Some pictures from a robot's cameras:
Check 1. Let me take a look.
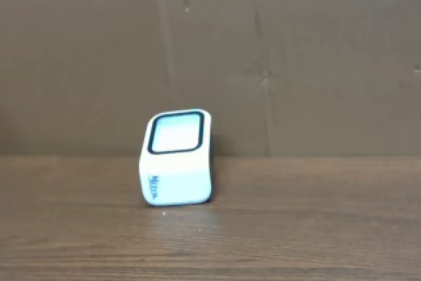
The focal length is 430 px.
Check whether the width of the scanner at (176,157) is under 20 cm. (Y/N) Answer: Y
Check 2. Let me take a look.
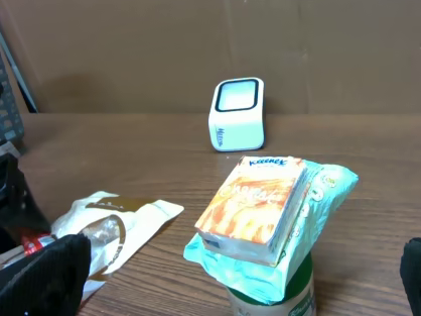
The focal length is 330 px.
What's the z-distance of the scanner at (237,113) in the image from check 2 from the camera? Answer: 53.1 cm
